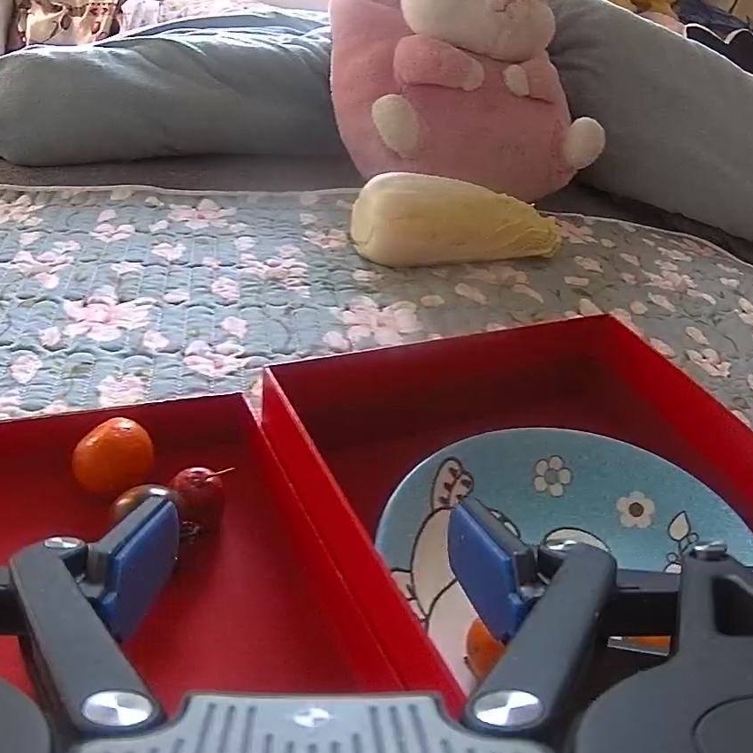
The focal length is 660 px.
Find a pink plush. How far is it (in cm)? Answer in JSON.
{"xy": [465, 60], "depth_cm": 65.7}
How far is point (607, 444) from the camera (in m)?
0.334
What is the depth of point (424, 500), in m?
0.304
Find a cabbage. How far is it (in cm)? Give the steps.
Location: (452, 230)
Opposite edges: (454, 179), (454, 263)
Apparent span = 263 - 179 = 84 px
Real span: about 7.5 cm
Distance = focal length * real span / apparent span = 660 * 7.5 / 84 = 58.9 cm
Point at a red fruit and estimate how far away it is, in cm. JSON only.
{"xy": [201, 495], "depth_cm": 29.3}
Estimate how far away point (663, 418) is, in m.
0.359
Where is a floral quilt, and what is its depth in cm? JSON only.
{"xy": [102, 299], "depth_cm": 48.3}
